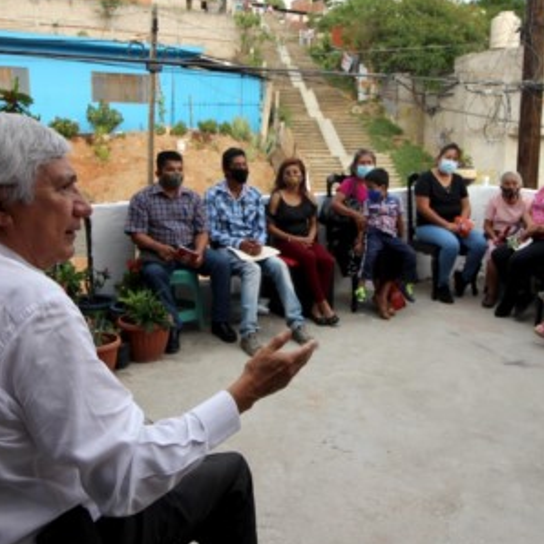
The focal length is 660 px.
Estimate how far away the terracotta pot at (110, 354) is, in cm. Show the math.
Edges: (118, 334), (110, 370)
Actual span ≈ 22.0 cm
Apparent span = √((118 − 110)² + (370 − 334)²) = 37 px
Distance = focal length × actual span / apparent span = 660 × 22.0 / 37 = 392.4 cm
